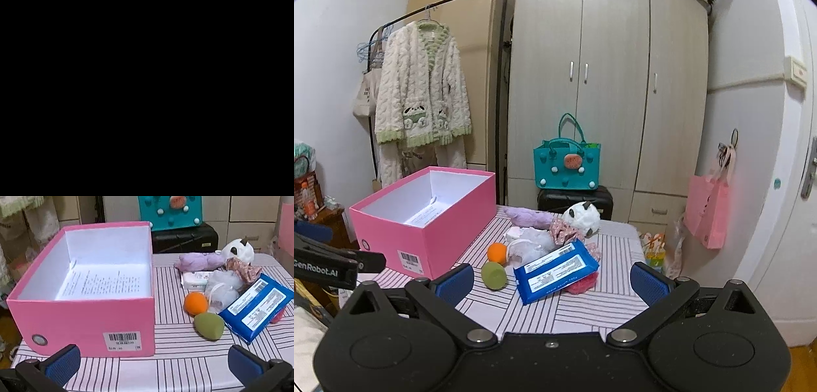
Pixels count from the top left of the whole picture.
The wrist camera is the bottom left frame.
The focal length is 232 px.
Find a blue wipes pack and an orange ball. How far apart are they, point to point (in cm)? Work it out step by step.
Blue wipes pack: at (258, 307), depth ≈ 36.6 cm
Orange ball: at (196, 303), depth ≈ 38.5 cm
Gap in the image plane ≈ 10.7 cm
Depth gap = 38.5 - 36.6 = 1.9 cm
Total distance = √(gap in the image plane² + depth gap²) = √(10.7² + 1.9²) = 10.9 cm
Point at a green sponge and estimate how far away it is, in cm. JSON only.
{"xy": [209, 327], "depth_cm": 34.5}
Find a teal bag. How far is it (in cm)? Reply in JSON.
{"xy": [169, 205], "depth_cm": 100.8}
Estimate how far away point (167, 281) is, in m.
0.50
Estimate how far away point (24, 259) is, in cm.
112.2
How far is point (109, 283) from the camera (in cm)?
49.0
